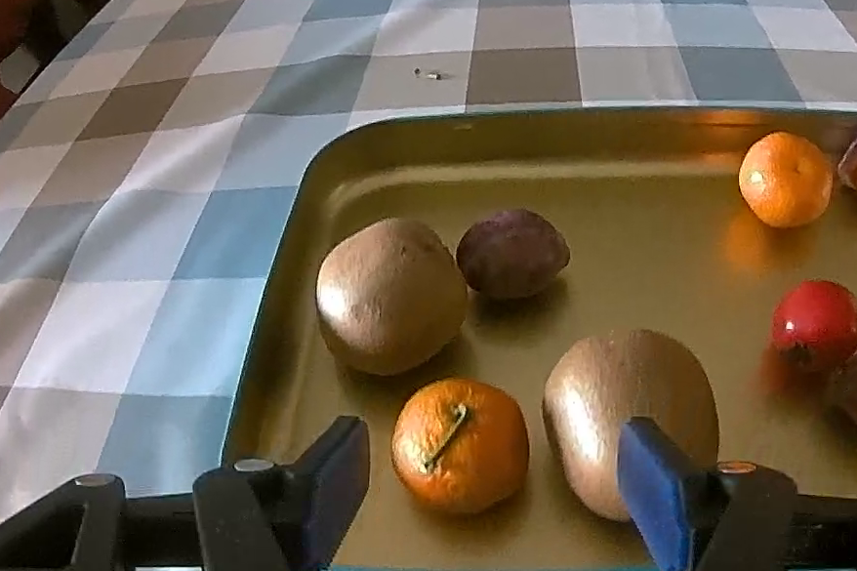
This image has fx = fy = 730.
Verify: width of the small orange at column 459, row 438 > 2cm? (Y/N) Y
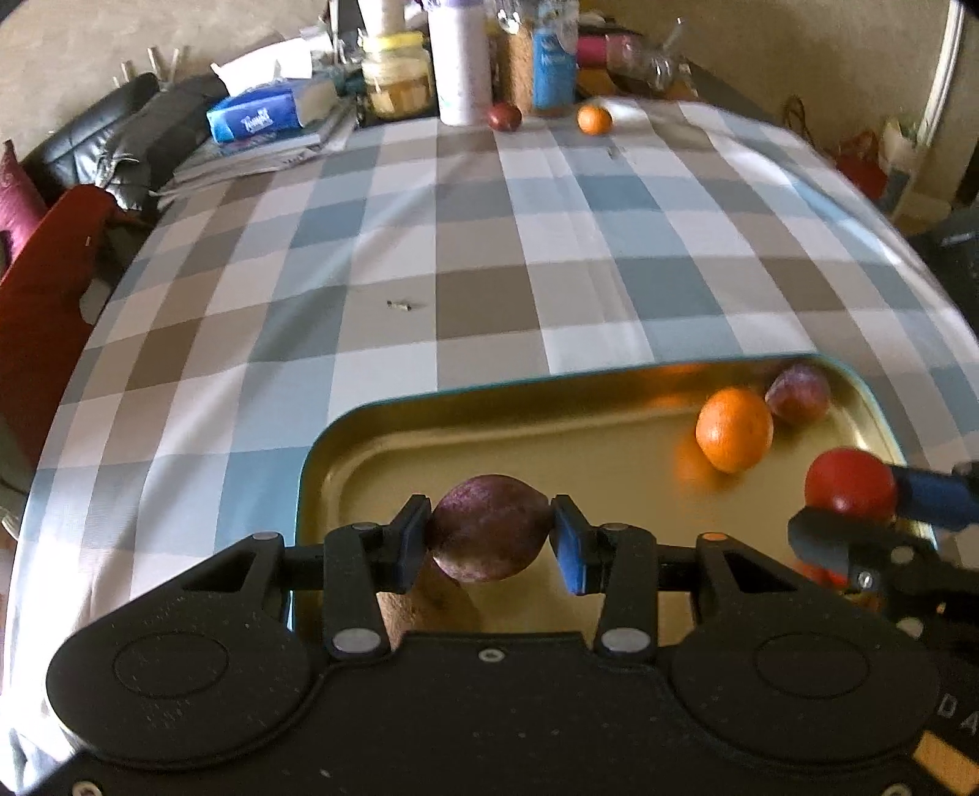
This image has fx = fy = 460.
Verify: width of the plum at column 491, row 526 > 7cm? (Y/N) N
